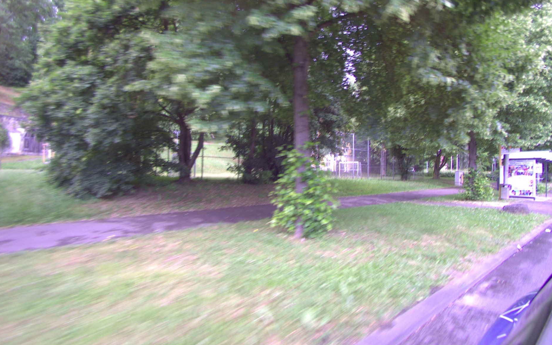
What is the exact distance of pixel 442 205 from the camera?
11684mm

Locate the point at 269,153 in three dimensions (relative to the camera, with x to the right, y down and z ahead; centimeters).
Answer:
(-33, -94, 1488)

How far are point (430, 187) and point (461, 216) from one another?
16.6 metres

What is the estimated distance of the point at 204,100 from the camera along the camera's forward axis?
4.55 meters

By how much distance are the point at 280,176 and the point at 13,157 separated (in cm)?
3816

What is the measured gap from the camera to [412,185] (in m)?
23.4

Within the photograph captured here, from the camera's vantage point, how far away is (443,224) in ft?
23.8

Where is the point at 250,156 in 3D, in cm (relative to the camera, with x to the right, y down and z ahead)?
(-140, -83, 1612)

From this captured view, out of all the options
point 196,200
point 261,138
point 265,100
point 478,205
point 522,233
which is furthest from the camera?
point 261,138

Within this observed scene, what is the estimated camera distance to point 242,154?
52.1ft

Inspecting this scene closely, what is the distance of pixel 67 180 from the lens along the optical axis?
33.9 feet

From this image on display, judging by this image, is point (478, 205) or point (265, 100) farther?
point (478, 205)

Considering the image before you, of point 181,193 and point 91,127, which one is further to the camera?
point 181,193

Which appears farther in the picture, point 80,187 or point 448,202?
point 448,202

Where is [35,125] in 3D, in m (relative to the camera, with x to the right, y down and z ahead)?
(-7.75, -1.45, 9.39)

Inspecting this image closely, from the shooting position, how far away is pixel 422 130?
20.5 ft

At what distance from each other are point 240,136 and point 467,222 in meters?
12.5

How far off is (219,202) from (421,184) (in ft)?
64.3

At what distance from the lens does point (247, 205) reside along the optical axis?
11480mm

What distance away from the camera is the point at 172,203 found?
10.9m

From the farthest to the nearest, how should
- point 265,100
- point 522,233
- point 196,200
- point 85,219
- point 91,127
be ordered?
point 196,200 → point 91,127 → point 85,219 → point 522,233 → point 265,100

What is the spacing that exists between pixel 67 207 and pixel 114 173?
214 centimetres

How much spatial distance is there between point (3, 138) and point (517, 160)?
44.9m
